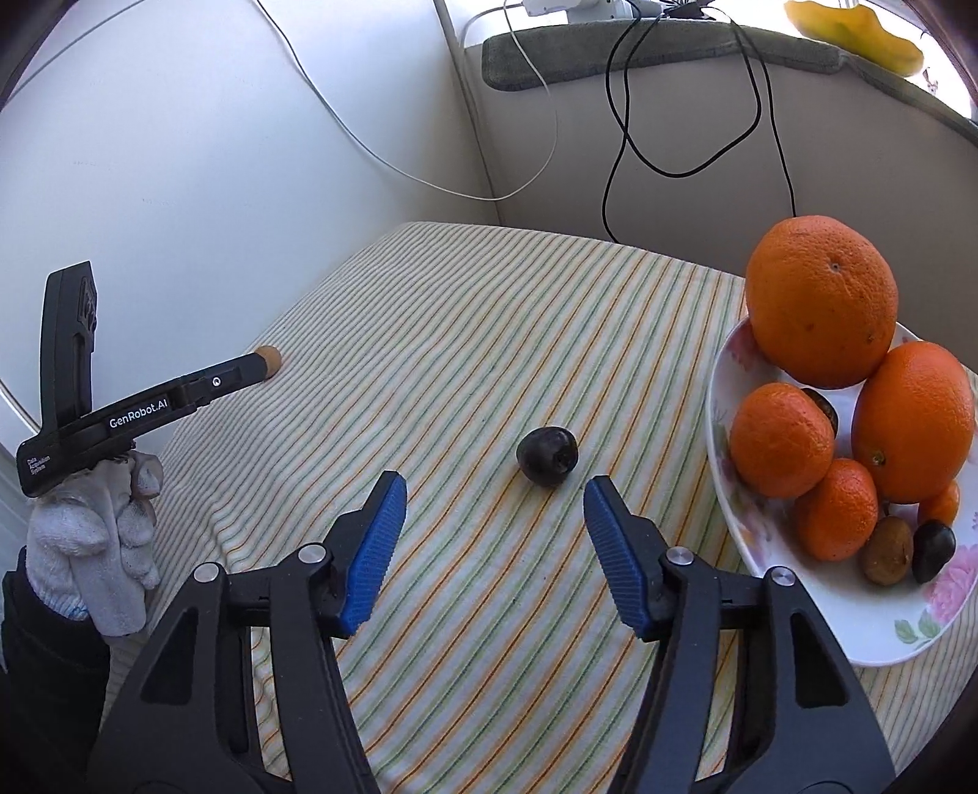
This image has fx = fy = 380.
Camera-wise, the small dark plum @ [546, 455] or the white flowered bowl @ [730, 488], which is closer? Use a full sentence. Between the small dark plum @ [546, 455] and the white flowered bowl @ [730, 488], the lens is nearest to the white flowered bowl.
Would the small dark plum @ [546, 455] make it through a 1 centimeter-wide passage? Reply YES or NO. NO
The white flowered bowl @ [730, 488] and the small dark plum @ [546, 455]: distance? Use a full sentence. Going straight from the white flowered bowl @ [730, 488] to the small dark plum @ [546, 455] covers 70 millimeters.
